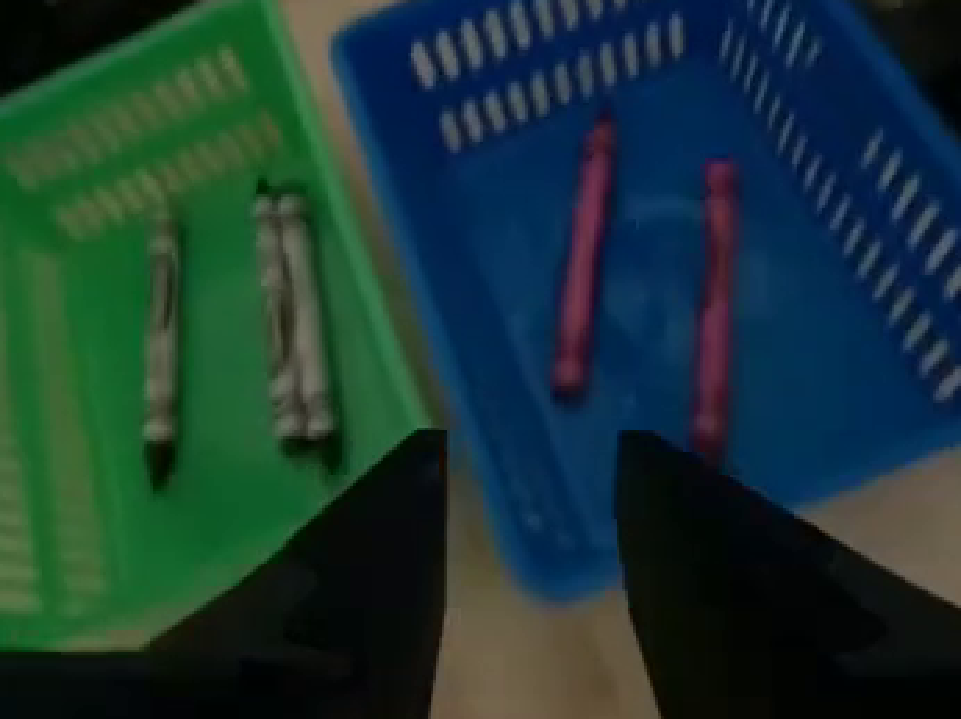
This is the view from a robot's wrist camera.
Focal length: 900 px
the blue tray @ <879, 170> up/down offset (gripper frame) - 0.019 metres up.
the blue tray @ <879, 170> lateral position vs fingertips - 0.079 metres to the right.
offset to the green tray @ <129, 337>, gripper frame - 0.112 metres to the left, 0.042 metres down, 0.153 metres forward.
